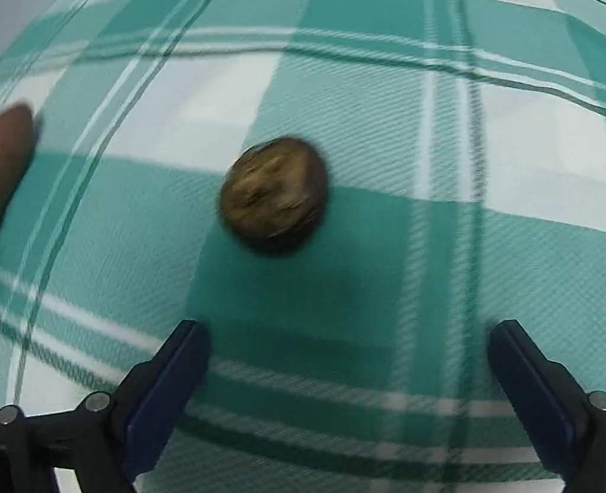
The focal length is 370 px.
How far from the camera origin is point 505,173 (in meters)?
0.131

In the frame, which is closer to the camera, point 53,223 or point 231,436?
point 231,436

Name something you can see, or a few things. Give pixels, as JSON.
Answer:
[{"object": "sweet potato", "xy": [0, 155]}]

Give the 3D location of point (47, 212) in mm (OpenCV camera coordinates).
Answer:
(-130, -14, 152)

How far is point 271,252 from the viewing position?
12.8cm

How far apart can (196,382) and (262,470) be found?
0.115ft

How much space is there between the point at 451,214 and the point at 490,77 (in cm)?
8.8

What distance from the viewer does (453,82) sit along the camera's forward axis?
15.4 cm

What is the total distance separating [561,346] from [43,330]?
8.09 inches

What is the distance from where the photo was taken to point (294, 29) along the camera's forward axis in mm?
183

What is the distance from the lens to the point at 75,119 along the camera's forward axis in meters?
0.177

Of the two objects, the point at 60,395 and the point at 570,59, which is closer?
the point at 60,395

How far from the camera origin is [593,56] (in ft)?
0.509

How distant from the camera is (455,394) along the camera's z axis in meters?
0.102

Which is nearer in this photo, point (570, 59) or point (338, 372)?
point (338, 372)

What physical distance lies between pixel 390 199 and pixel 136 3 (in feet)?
0.891

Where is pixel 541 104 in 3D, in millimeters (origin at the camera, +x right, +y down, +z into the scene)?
(117, -70, 143)

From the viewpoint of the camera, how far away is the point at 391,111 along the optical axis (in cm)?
15.0
